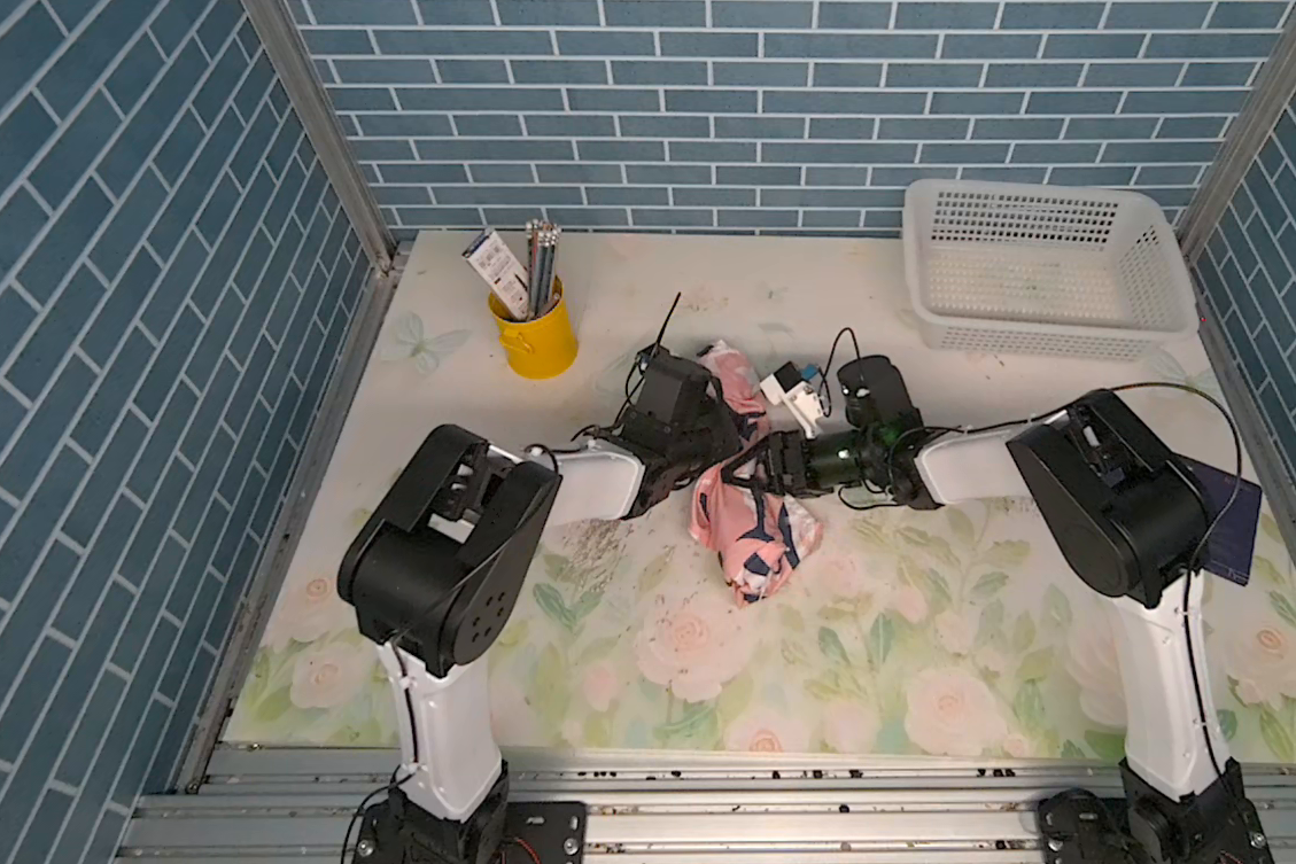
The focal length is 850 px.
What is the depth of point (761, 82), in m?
1.05
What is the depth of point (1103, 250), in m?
1.22
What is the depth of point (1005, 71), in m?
1.04
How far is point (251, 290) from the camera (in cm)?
95.3
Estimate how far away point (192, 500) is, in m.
0.84
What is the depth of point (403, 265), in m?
1.22
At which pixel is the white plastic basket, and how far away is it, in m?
(1014, 270), 1.214 m
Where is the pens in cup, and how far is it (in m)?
(541, 240), 1.001 m
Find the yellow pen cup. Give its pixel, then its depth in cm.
(541, 345), 102.3 cm
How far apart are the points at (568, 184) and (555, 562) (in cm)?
52.8
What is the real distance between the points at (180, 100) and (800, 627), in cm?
81.9
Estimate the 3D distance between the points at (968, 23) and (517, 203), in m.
0.66
